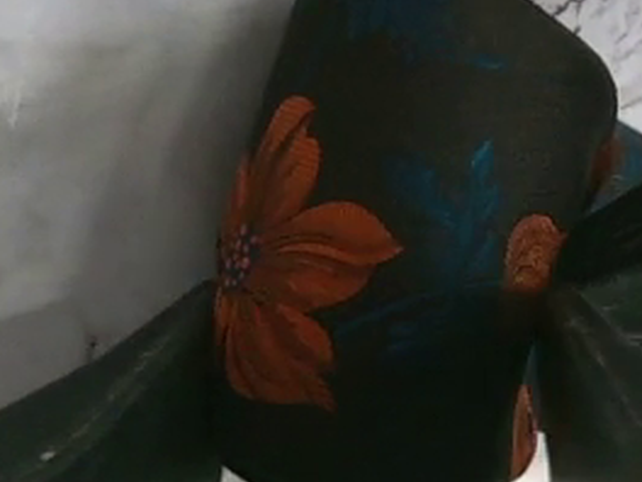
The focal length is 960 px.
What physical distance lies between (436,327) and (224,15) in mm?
61

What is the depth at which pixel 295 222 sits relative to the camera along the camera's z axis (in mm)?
129

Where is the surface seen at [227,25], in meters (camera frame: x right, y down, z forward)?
(-0.015, -0.034, 0.153)

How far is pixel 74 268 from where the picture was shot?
147 millimetres

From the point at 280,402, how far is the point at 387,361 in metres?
0.01

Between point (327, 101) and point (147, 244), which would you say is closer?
point (327, 101)

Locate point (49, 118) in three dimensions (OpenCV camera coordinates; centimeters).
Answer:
(-3.8, -1.8, 13.9)

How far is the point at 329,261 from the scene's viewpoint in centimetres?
12.7

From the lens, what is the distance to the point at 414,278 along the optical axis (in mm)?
126

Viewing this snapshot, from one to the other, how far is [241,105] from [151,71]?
0.058ft

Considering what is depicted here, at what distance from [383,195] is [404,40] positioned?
0.85 inches

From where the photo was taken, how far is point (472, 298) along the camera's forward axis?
12.9 centimetres

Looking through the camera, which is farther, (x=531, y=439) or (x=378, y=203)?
(x=531, y=439)

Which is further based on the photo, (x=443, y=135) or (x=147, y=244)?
(x=147, y=244)

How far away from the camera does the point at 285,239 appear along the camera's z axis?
129 millimetres

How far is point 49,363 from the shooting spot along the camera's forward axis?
148 millimetres

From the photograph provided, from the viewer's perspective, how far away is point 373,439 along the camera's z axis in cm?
12.8
